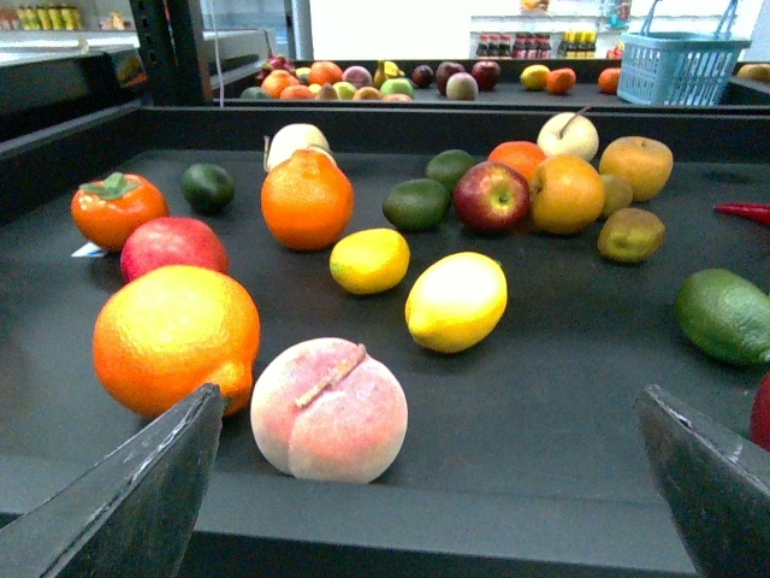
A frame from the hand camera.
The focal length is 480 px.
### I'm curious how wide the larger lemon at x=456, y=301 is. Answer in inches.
Approximately 3.7 inches.

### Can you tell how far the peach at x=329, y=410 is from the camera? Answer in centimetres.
23.3 centimetres or so.

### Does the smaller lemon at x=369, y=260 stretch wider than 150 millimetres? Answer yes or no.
no

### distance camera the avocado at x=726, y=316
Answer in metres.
I'd estimate 0.349 metres.

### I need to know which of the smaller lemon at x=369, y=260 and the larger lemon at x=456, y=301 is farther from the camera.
I'd go with the smaller lemon.

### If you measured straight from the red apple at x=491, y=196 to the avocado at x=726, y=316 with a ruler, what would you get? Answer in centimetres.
Looks like 25.7 centimetres.

